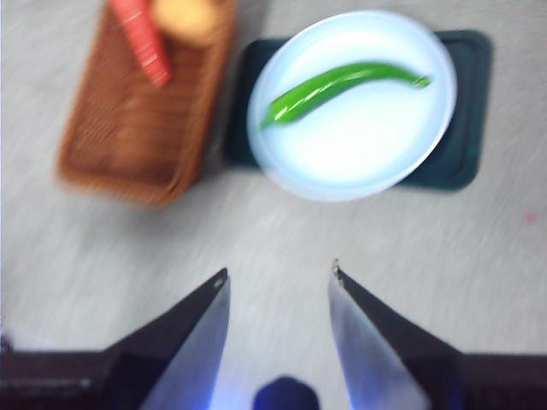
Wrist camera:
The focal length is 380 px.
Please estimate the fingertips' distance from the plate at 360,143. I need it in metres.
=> 0.293 metres
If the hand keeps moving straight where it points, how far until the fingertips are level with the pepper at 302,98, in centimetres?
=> 30.1 centimetres
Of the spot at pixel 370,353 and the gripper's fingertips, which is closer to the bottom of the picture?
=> the spot at pixel 370,353
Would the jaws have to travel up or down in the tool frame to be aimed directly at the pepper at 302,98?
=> up
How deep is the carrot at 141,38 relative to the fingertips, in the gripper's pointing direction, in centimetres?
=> 39.2 centimetres
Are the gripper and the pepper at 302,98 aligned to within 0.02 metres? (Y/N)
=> N
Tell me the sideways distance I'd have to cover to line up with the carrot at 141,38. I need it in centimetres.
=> left: 16.4 centimetres
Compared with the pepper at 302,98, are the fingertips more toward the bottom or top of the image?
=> bottom
